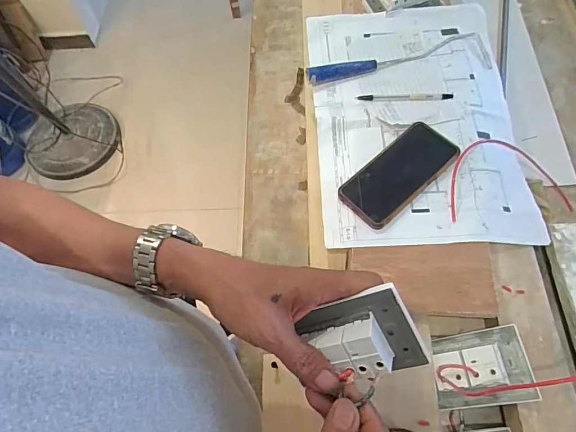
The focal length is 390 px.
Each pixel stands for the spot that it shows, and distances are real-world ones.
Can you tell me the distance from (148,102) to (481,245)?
1.925 m

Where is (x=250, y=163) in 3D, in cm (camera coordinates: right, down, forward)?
(-6.2, -8.6, 65.0)

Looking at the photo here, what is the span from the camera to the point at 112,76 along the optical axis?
2.055 m

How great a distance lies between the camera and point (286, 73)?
0.739m

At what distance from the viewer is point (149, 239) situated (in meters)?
0.325

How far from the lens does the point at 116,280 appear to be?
0.342 m

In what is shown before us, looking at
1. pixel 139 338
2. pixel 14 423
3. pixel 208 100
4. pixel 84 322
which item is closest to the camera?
pixel 14 423

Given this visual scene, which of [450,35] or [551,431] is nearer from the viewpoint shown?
[551,431]

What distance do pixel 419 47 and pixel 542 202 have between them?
31.6cm

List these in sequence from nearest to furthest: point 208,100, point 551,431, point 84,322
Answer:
point 84,322 → point 551,431 → point 208,100

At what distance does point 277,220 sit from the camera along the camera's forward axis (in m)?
0.600

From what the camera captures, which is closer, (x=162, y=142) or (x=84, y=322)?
(x=84, y=322)

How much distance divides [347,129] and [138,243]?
363 millimetres

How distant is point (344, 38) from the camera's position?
67.1cm

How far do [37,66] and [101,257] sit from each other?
225.4cm

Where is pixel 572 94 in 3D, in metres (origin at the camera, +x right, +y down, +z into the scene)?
(0.511, -0.219, 0.707)

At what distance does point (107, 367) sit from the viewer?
223 millimetres

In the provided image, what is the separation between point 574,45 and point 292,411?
839 mm

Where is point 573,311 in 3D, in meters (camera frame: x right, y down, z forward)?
(0.353, 0.119, 0.487)

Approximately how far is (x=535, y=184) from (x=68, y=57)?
7.927 ft

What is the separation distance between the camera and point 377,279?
1.018ft

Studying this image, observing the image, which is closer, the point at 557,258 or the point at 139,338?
the point at 139,338

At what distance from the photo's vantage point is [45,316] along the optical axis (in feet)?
0.708
